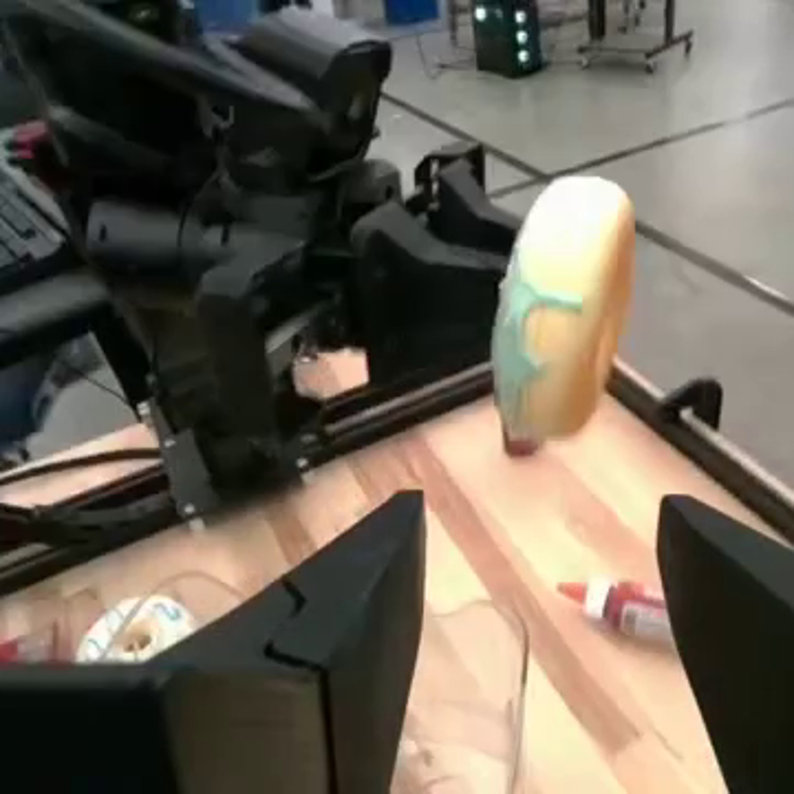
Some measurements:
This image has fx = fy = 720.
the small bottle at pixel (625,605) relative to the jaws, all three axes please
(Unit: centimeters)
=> 9.4 cm right / 26.0 cm down / 33.1 cm forward.
